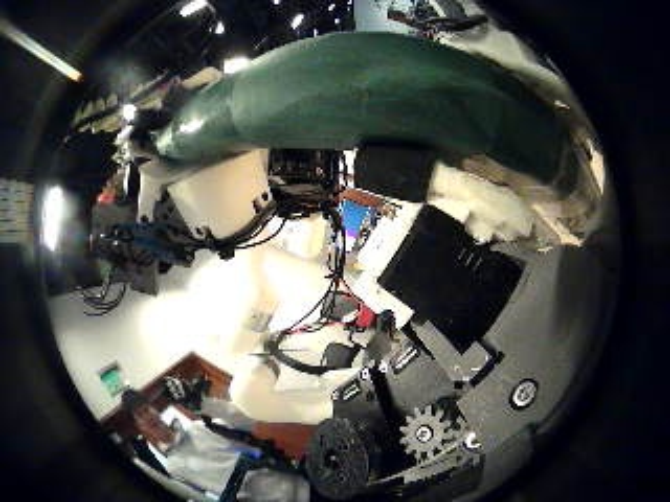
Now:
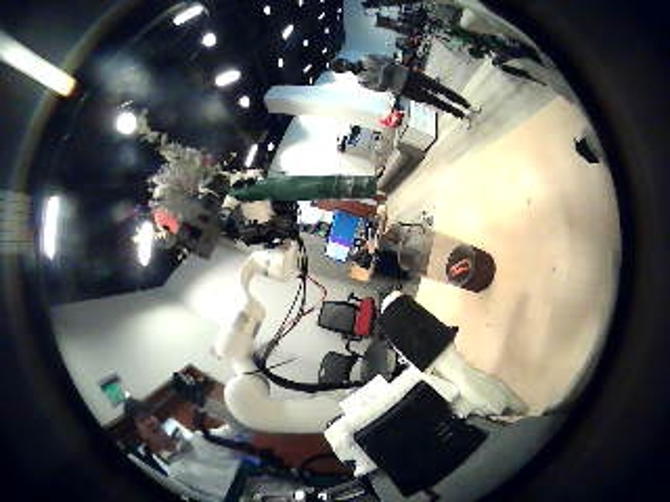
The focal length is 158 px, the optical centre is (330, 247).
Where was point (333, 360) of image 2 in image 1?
[336, 350]
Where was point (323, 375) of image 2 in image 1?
[325, 365]
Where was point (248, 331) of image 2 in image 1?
[257, 318]
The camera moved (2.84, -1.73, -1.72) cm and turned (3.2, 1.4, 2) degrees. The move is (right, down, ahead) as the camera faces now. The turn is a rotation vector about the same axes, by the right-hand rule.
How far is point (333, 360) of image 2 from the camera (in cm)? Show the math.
Match in image 1: (336, 350)
Lens distortion: too large to triangulate
Depth by eye ≈ 138.8 cm
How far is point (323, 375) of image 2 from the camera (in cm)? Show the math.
Match in image 1: (325, 365)
Lens distortion: too large to triangulate
Depth by eye ≈ 127.0 cm
